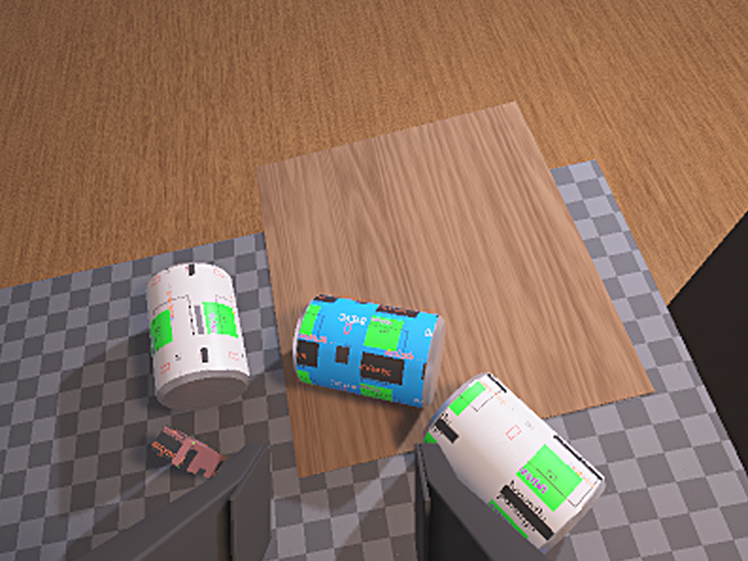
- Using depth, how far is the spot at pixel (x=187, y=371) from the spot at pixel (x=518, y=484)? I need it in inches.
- Approx. 9.9 inches
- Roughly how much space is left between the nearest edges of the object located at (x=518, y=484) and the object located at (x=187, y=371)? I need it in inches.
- Approx. 6.0 inches
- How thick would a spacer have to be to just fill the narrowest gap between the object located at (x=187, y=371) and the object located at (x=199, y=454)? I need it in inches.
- Approx. 1.0 inches
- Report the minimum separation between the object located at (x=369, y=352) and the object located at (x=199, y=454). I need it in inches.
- Approx. 3.4 inches
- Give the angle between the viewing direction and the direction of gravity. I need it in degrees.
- Approx. 29°
